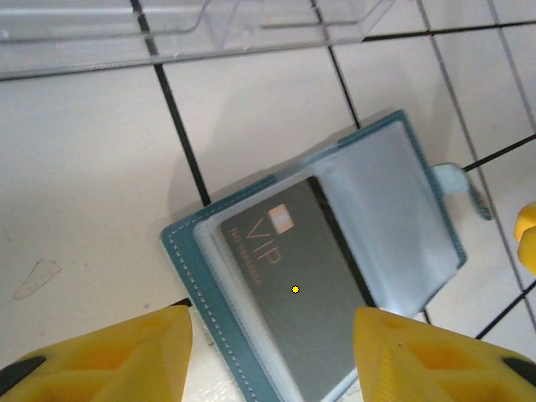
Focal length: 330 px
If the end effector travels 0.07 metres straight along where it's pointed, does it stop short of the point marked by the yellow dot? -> no
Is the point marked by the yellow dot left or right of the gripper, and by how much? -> 0.011 metres right
